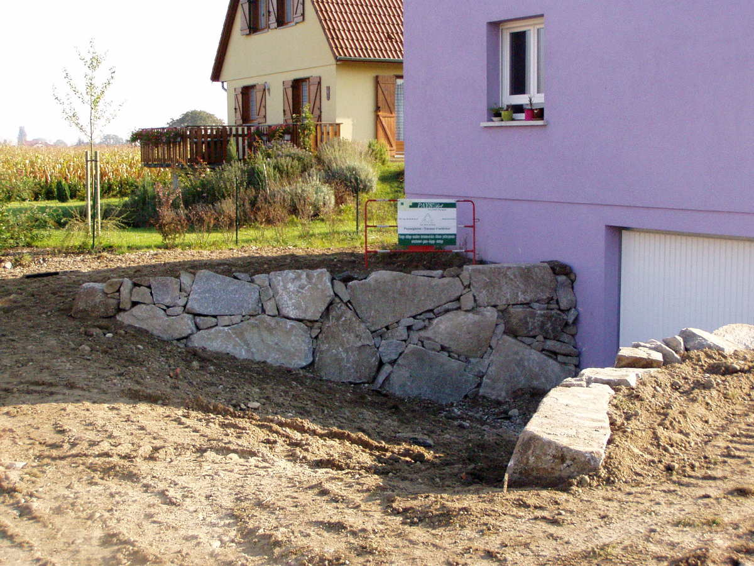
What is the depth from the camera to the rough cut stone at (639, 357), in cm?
661.7
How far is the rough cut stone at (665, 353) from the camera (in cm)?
668.8
